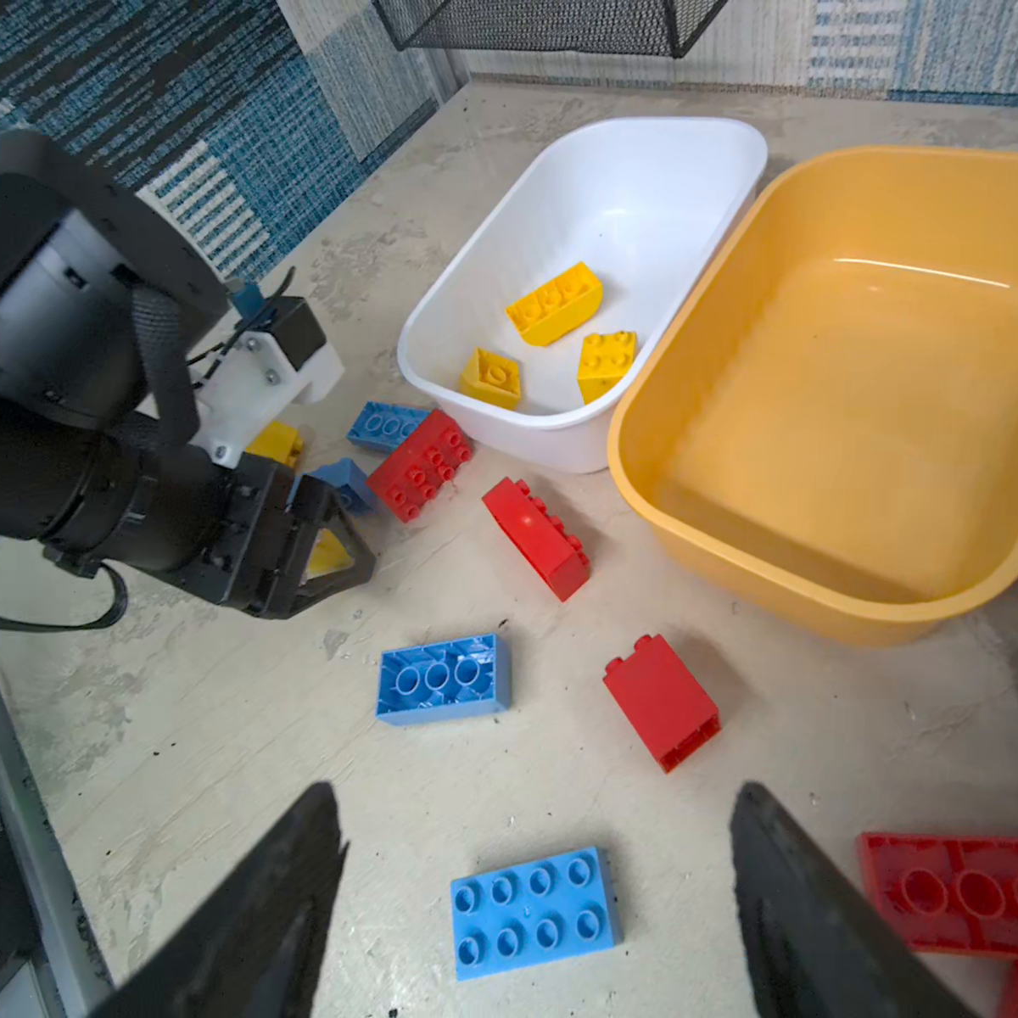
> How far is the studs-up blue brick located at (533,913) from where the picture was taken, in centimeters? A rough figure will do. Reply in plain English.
The studs-up blue brick located at (533,913) lies at roughly 23 cm from the camera.
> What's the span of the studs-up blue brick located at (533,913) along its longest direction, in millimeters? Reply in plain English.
The true length of the studs-up blue brick located at (533,913), not its pixel size, is 67 mm.
